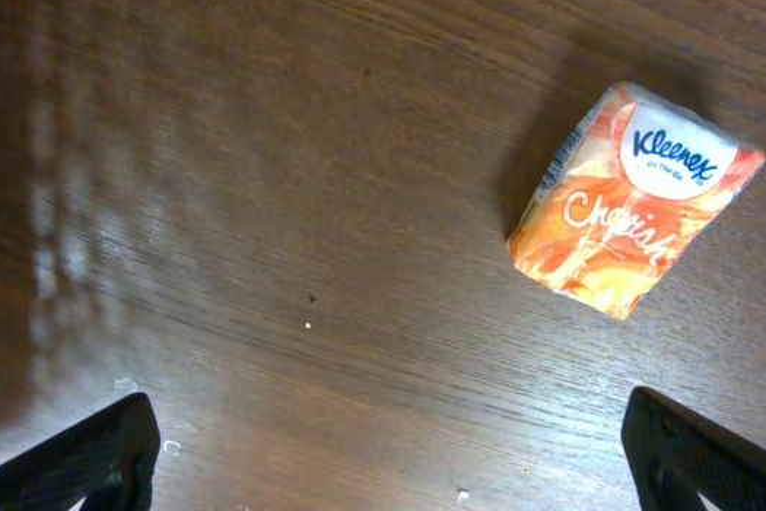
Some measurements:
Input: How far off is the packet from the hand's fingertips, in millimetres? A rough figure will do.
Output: 124 millimetres
